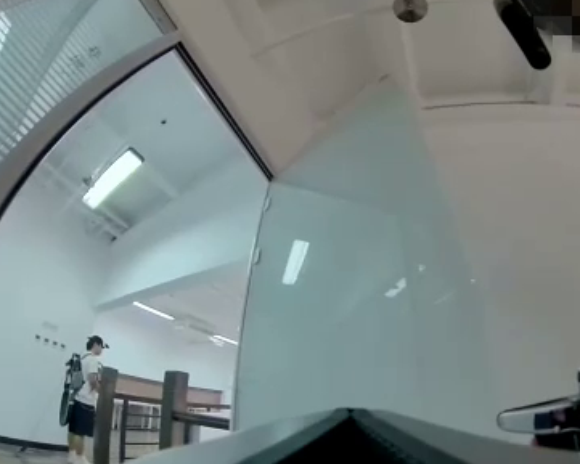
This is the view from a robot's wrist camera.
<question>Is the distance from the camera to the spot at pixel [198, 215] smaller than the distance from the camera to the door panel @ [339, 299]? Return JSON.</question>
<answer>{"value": false}</answer>
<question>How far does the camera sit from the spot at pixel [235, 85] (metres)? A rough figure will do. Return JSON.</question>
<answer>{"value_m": 1.30}</answer>
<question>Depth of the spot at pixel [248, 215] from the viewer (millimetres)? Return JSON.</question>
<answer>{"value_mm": 2282}</answer>
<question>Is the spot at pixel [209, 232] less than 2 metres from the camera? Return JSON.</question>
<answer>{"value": false}</answer>
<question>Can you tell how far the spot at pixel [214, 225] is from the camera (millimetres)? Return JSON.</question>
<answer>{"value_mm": 2506}</answer>
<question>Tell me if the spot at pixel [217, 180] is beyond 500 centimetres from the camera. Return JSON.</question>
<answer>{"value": false}</answer>
